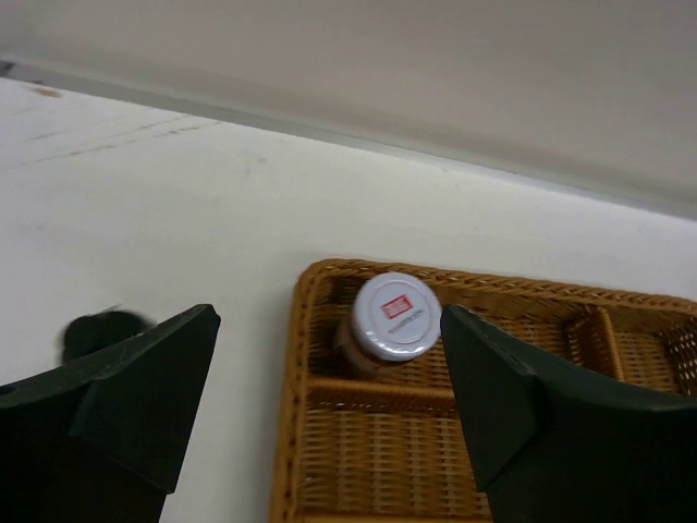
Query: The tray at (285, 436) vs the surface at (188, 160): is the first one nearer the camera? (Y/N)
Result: Y
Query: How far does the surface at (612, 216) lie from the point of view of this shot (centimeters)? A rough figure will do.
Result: Somewhere near 52 cm.
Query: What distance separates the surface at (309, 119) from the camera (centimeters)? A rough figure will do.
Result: Close to 52 cm.
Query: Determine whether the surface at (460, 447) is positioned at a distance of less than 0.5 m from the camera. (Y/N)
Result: Y
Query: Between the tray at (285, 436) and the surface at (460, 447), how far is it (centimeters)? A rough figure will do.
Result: Roughly 16 cm in a straight line.
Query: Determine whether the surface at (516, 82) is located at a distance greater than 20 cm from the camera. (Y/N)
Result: Y
